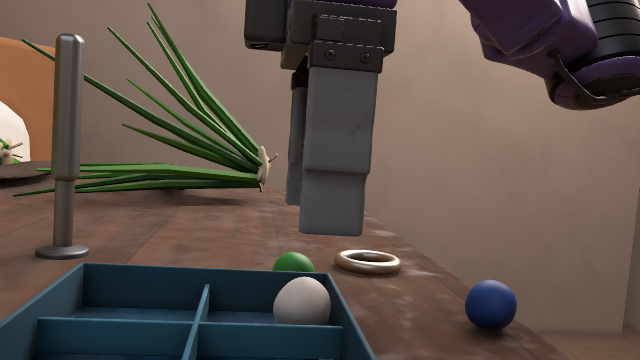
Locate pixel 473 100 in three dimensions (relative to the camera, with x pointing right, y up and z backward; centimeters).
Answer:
(75.3, 39.0, -262.7)

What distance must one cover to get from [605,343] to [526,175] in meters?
0.942

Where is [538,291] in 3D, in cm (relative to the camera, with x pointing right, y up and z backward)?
(112.4, -57.4, -275.6)

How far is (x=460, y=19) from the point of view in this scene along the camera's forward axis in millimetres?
2584

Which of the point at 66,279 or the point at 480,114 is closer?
the point at 66,279

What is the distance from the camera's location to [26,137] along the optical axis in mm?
1791

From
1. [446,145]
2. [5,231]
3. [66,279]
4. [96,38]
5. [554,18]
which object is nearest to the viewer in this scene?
[66,279]

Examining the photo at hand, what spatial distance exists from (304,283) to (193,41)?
2313 mm

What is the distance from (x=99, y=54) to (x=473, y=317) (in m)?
2.403

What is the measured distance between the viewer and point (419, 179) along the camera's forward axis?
8.620 ft

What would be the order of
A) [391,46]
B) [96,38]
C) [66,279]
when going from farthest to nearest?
1. [96,38]
2. [66,279]
3. [391,46]

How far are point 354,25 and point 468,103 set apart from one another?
2.517 metres

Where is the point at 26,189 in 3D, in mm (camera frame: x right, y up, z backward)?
(-487, -16, -889)

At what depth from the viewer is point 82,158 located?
7.958 feet

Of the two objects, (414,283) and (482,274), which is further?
(482,274)

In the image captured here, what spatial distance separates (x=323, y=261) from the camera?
53.1 cm

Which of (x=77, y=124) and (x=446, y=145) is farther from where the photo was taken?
(x=446, y=145)

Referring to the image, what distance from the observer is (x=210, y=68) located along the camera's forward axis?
246.1 cm

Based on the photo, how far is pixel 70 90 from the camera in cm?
46.0

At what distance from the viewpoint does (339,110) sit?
0.231 m

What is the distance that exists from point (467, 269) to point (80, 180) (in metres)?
2.078

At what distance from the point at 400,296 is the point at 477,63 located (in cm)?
238.8

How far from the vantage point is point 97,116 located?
241.8cm
